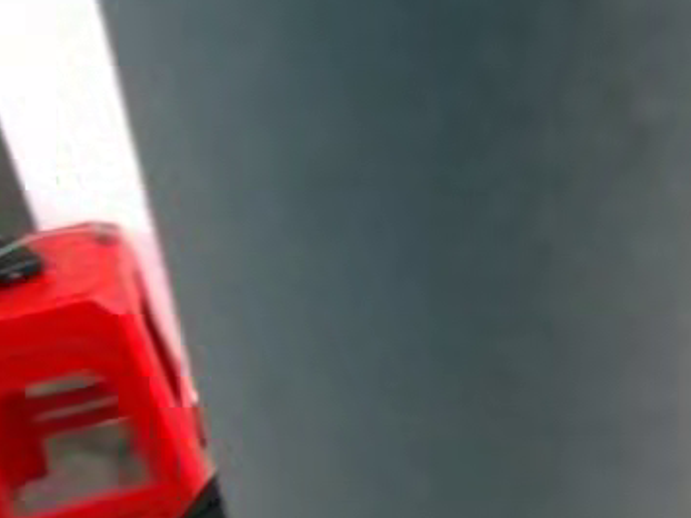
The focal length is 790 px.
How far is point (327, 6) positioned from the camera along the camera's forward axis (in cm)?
4.0

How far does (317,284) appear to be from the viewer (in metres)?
0.047

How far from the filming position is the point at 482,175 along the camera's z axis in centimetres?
4.1

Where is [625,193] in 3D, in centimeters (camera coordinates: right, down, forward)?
(1.5, -0.4, 4.1)

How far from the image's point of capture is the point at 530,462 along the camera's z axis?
0.161ft

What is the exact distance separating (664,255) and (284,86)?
0.023 metres

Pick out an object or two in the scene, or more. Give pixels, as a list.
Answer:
- red stool (43, 379)

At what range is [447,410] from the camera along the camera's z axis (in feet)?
0.158

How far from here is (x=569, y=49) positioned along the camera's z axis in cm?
3.8

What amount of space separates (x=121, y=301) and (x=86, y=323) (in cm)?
4.7

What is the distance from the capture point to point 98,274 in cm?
103.1

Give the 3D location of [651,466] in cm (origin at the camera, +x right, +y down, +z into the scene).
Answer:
(1.9, 1.3, 4.8)

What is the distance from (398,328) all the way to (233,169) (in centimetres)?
1.4

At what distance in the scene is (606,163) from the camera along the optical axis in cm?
4.0
